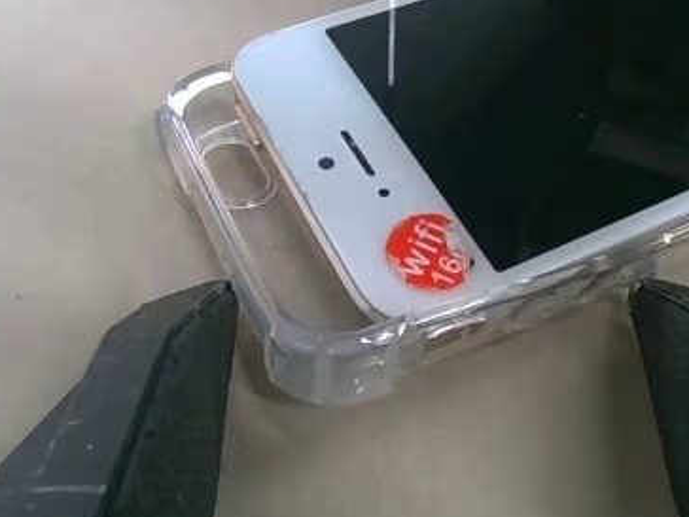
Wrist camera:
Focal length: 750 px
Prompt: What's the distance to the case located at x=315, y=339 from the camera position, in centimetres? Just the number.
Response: 9.2

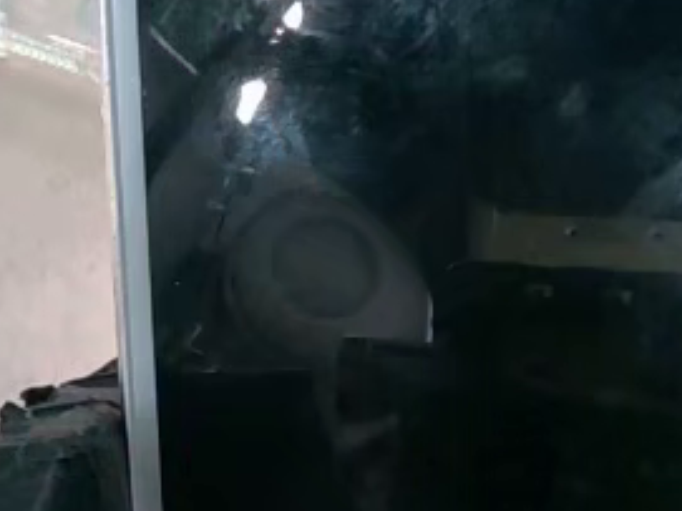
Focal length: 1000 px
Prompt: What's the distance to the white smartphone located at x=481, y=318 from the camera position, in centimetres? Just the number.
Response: 7.2

